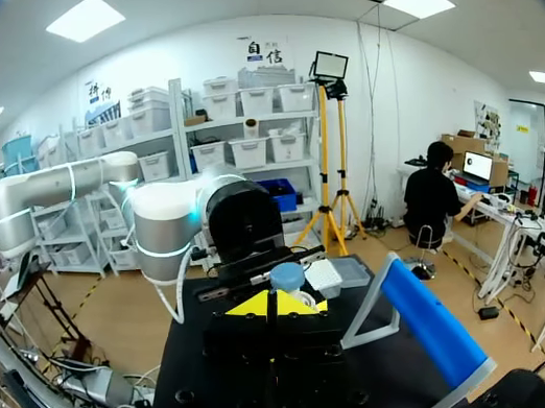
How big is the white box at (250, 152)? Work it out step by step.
Real span ≈ 24.6 cm
Edge pixels: (234, 155), (265, 151)
Span in pixels = √((265 − 234)² + (155 − 151)²) = 31 px
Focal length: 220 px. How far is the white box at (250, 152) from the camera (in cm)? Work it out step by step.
Distance = focal length × real span / span in pixels = 220 × 24.6 / 31 = 174.6 cm
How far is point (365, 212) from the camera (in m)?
2.657
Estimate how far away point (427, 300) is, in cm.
25.4
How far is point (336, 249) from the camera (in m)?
2.245
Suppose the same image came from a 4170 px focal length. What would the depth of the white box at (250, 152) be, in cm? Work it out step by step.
Distance = focal length × real span / span in pixels = 4170 × 24.6 / 31 = 3309.1 cm
